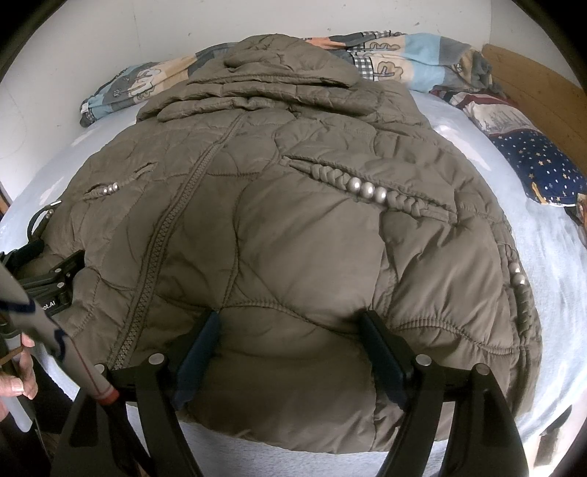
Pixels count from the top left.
the spot at pixel (167, 93) z-depth (centimeters):
26.9
depth of the spot at pixel (467, 259) (centimeters):
10.1
farther item, the spot at pixel (181, 401) vs the spot at pixel (384, 305):
spot at pixel (384, 305)
further back: the spot at pixel (243, 116) or the spot at pixel (413, 269):
spot at pixel (243, 116)
the spot at pixel (182, 284) camera distance (centimeters):
11.2
